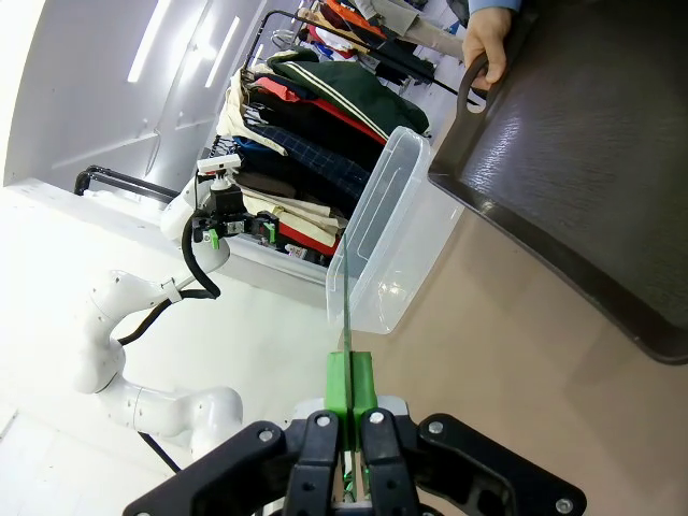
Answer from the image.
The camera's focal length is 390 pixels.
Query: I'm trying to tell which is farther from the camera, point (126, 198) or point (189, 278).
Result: point (126, 198)
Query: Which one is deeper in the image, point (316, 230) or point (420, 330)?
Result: point (316, 230)
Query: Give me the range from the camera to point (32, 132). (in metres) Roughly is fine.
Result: 1.6
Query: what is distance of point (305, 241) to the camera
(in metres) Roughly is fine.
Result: 2.0
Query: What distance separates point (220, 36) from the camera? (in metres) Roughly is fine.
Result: 4.2
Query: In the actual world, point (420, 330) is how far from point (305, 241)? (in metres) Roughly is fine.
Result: 1.5
